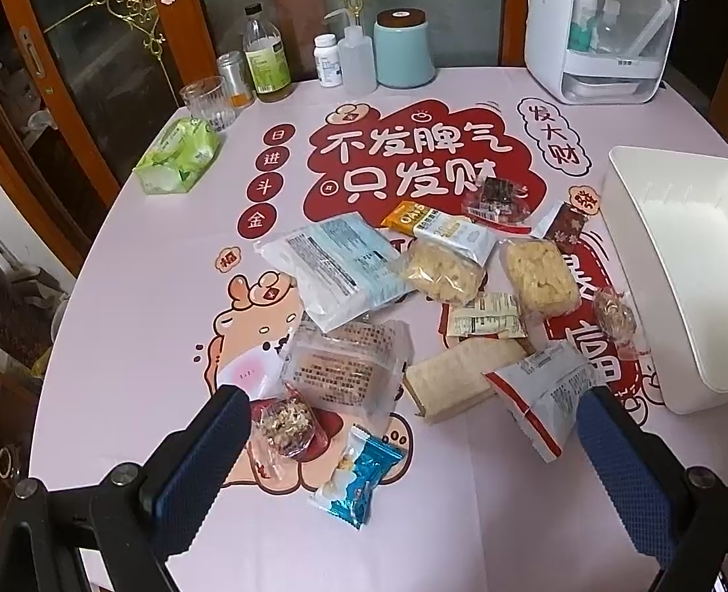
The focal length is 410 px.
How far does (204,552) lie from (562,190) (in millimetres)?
597

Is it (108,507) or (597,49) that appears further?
(597,49)

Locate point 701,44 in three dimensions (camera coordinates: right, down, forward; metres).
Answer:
(2.387, -1.821, 1.710)

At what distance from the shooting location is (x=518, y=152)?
53.8cm

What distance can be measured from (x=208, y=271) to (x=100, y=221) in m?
1.040

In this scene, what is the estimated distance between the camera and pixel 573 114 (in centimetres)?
58.8

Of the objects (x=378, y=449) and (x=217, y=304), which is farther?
(x=217, y=304)

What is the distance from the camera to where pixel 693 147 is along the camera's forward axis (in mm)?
514

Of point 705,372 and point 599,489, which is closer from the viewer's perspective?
point 599,489

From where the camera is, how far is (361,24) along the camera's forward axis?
674 mm

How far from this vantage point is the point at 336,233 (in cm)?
44.4

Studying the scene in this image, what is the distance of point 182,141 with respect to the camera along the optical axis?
595mm

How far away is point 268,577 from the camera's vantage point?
0.287 metres

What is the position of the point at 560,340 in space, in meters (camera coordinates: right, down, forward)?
(0.182, 0.043, 0.344)

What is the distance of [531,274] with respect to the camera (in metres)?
0.381

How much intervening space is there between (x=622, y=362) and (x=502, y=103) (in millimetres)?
491

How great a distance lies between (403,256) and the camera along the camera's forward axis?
1.338 feet

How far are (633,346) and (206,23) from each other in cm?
91.4

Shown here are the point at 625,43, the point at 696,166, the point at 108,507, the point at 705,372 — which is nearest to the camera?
the point at 108,507

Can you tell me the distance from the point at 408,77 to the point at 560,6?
1.001 feet

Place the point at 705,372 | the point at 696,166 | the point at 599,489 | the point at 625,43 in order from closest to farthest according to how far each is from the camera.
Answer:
1. the point at 599,489
2. the point at 705,372
3. the point at 696,166
4. the point at 625,43

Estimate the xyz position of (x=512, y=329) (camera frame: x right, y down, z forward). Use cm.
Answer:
(13.7, 3.2, 35.7)

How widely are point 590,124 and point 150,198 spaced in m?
0.757
